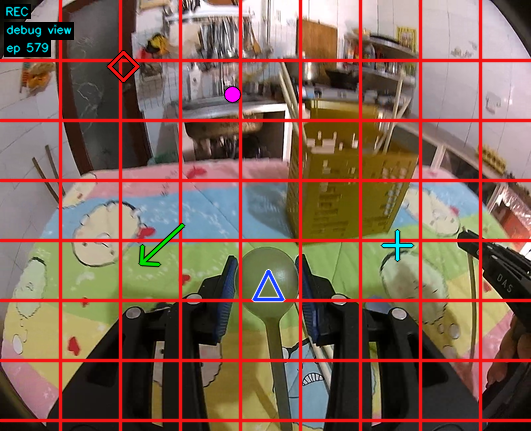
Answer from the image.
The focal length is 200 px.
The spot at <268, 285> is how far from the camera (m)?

roughly 0.099m

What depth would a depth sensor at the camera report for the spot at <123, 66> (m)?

roughly 0.848m

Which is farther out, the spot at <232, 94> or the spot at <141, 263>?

the spot at <232, 94>

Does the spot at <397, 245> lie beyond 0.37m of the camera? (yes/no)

no

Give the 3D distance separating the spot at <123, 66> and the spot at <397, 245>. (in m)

roughly 1.637m

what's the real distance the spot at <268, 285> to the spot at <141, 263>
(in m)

roughly 0.203m

